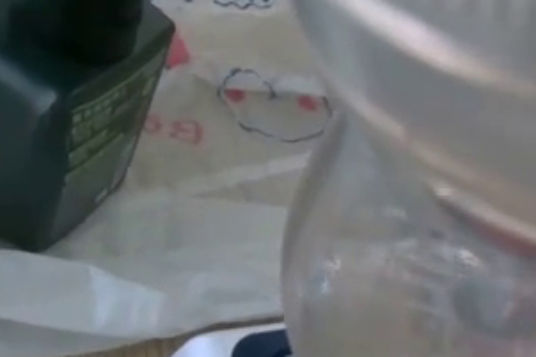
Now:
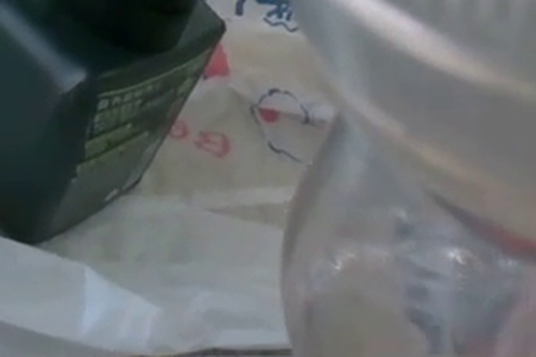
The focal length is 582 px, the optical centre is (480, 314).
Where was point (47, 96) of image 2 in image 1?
[26, 120]
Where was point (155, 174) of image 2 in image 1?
[137, 169]
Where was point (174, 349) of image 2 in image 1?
[182, 328]
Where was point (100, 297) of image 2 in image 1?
[108, 291]
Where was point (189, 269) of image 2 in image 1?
[184, 254]
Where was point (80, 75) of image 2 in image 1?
[52, 96]
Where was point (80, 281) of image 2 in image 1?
[88, 280]
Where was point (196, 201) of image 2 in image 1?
[180, 189]
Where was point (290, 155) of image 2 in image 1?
[261, 131]
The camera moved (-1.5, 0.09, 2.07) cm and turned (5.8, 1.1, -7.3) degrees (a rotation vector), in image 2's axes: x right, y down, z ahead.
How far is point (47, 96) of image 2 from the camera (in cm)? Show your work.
Same point in image 1: (26, 120)
Lens distortion: too large to triangulate
Depth ≈ 15.4 cm
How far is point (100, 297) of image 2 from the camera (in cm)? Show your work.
Same point in image 1: (108, 291)
Lens distortion: small
Without the rotation = (108, 291) rotated by (-5.8, -1.1, 7.3) degrees = (96, 302)
Shift in y = 302 − 297 = 5 px, too small to triangulate
Depth ≈ 18.9 cm
